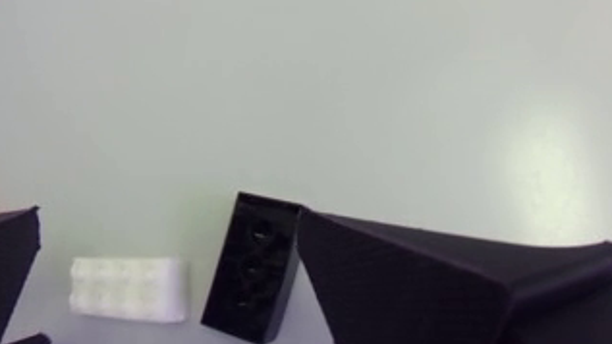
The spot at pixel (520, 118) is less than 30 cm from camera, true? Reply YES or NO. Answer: YES
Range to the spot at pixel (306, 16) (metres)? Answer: Looks like 0.232 m.
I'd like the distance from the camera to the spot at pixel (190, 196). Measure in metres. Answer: I'd estimate 0.227 m.
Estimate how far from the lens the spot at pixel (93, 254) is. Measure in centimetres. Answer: About 23.5 cm from the camera.
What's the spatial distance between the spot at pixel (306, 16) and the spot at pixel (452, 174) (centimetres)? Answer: 11.5 cm or so.
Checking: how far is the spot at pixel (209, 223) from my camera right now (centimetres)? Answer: Around 22.1 cm.
